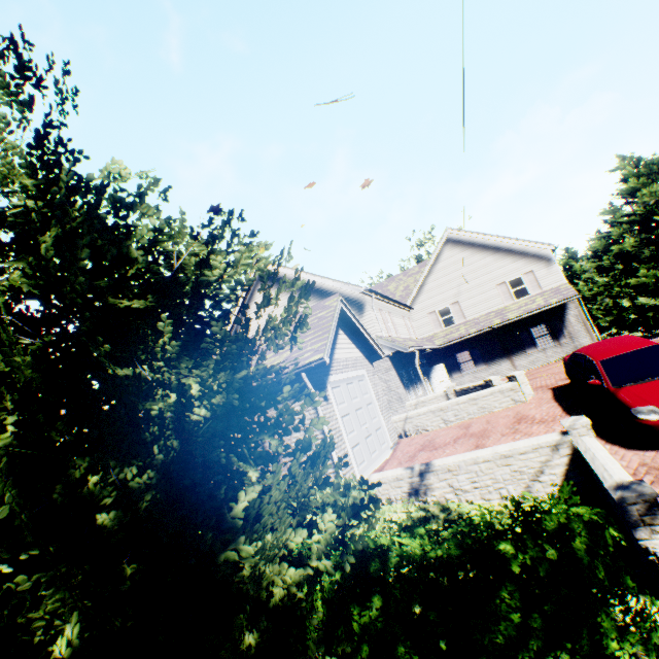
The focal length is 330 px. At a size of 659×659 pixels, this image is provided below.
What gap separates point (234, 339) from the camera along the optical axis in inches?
98.2

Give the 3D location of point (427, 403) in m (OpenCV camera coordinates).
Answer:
(4.54, 3.40, 15.21)

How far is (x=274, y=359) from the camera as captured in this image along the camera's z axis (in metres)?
10.5

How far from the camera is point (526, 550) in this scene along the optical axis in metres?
3.39

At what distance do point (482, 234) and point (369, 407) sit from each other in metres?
17.3

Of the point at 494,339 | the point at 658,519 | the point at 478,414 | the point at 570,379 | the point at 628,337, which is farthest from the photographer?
the point at 494,339

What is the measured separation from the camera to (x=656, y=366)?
7582 mm

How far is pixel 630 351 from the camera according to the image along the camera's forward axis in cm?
820

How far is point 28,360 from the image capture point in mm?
2244

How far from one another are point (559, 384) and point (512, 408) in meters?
2.12

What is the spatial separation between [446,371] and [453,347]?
1.82 m

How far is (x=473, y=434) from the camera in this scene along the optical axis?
1062 centimetres

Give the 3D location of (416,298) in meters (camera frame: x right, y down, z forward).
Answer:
(6.72, -2.42, 25.44)

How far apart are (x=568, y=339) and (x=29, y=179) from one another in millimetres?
25627

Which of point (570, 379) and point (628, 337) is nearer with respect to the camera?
point (628, 337)

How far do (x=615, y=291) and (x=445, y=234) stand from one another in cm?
1908

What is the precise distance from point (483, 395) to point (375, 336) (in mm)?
5932

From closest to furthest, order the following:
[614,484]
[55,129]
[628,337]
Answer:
[55,129] < [614,484] < [628,337]

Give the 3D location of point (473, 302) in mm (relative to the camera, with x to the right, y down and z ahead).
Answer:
(10306, -1958, 23641)

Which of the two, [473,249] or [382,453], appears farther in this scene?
[473,249]

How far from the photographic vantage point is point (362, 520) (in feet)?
25.0

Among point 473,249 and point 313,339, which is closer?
point 313,339

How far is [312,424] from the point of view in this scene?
3.36 metres
